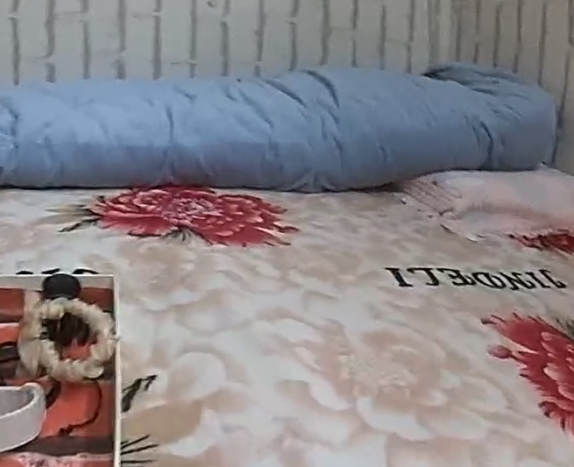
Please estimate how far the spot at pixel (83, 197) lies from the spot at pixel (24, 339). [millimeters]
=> 471 millimetres
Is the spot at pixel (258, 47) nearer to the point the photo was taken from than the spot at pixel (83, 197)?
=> No
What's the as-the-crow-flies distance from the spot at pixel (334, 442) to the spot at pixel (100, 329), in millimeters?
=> 168 millimetres
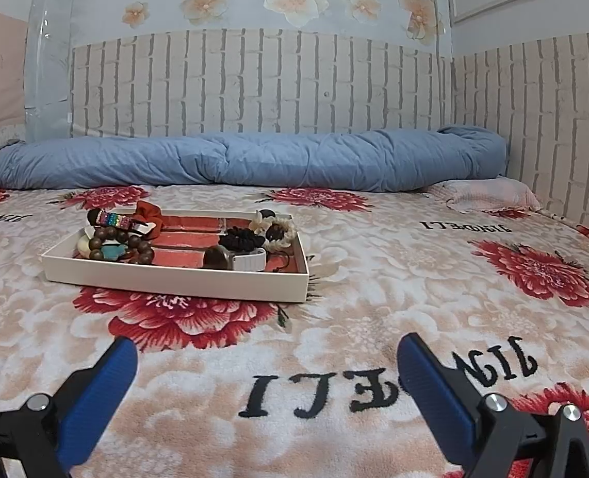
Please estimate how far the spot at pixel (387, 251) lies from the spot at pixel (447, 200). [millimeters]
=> 535 millimetres
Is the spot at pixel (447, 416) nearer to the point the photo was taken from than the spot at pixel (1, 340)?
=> Yes
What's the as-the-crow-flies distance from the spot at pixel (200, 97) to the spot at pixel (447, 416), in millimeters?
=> 1389 millimetres
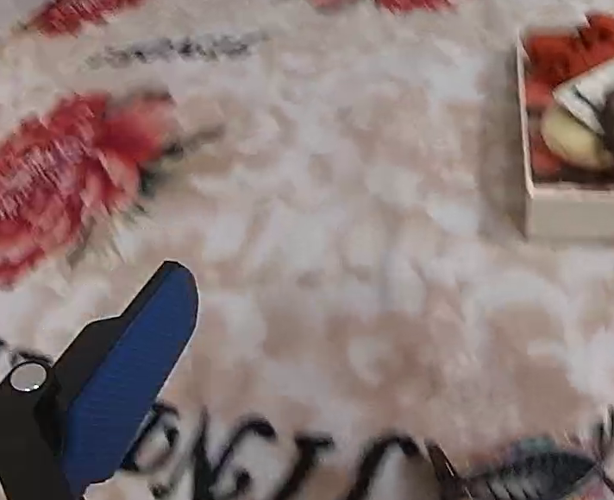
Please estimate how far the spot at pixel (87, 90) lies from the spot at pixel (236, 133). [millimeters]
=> 253 millimetres
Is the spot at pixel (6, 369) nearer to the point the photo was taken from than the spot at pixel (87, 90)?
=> Yes
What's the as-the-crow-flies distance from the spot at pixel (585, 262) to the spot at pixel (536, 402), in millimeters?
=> 92 millimetres
